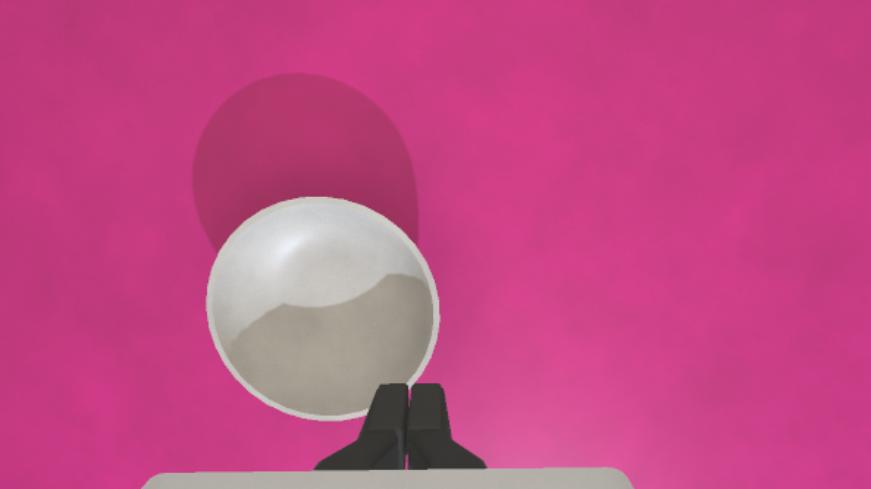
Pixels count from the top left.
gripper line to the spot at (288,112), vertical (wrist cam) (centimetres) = up by 10.1
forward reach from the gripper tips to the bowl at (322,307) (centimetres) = 10.5
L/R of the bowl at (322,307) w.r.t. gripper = left
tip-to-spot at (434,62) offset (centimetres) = right by 0.7, up by 12.5, forward by 11.2
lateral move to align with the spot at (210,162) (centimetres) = left by 11.2
